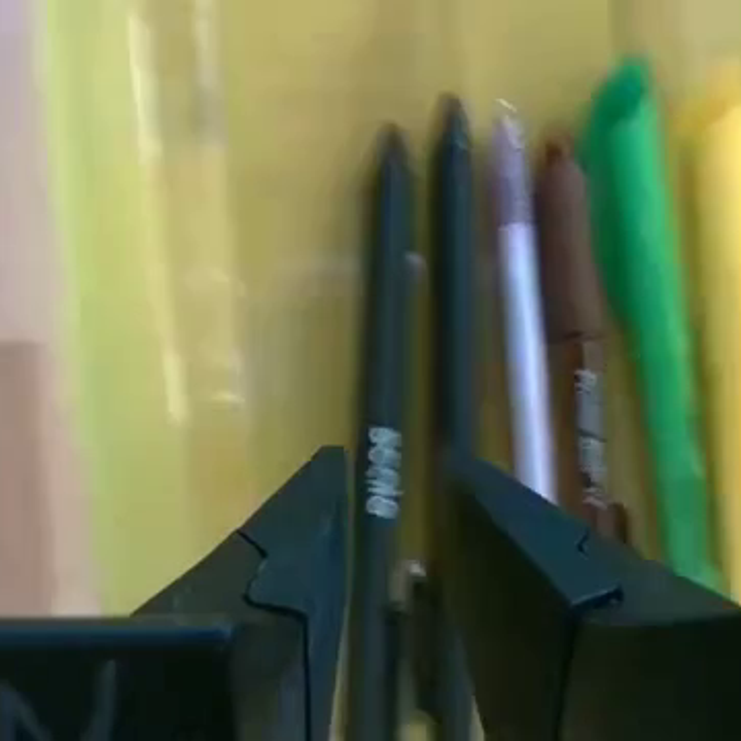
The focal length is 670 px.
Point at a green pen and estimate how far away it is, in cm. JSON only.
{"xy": [639, 250], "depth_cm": 13.8}
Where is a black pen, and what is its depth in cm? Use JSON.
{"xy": [377, 453], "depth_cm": 13.6}
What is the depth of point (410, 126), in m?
0.151
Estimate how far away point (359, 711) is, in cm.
13.2
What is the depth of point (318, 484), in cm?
8.8
